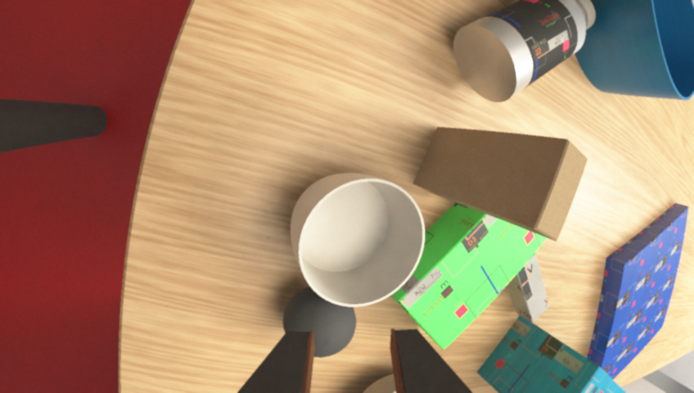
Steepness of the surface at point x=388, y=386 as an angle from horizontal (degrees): 78
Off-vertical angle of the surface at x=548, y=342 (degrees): 0
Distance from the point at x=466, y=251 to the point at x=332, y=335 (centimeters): 9
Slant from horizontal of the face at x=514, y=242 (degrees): 0
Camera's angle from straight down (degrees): 23
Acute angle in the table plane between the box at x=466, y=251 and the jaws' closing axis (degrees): 37
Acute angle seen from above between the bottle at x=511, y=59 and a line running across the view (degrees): 30
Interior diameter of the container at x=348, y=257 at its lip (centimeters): 6
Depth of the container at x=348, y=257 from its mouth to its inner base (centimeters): 3
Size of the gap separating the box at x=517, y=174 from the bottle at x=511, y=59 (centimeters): 3
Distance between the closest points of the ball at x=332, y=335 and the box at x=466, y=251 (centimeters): 2
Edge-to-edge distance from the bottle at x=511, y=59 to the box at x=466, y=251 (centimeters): 5
